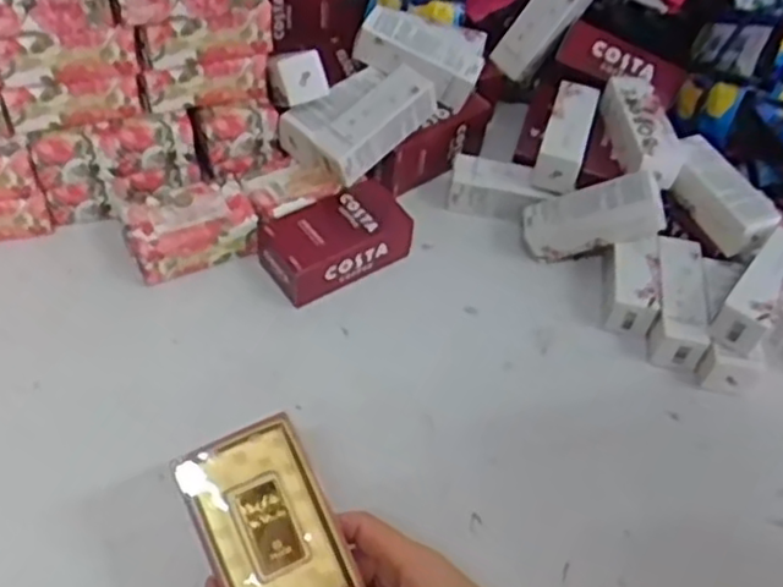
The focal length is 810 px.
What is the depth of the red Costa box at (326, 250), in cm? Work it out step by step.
Opposite edges: (266, 271), (401, 205)
Physical size ≈ 11.5 cm
Size in the image = √((401 − 266)² + (271 − 205)²) = 150 px
Distance = focal length × physical size ÷ size in the image = 810 × 11.5 ÷ 150 = 62.1 cm
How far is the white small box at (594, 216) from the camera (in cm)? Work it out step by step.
Opposite edges: (522, 236), (661, 199)
Physical size ≈ 11.2 cm
Size in the image = √((661 − 522)² + (236 − 199)²) = 144 px
Distance = focal length × physical size ÷ size in the image = 810 × 11.2 ÷ 144 = 63.0 cm
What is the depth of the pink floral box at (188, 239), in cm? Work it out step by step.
Opposite edges: (128, 248), (253, 208)
Physical size ≈ 9.9 cm
Size in the image = √((253 − 128)² + (248 − 208)²) = 131 px
Distance = focal length × physical size ÷ size in the image = 810 × 9.9 ÷ 131 = 61.2 cm
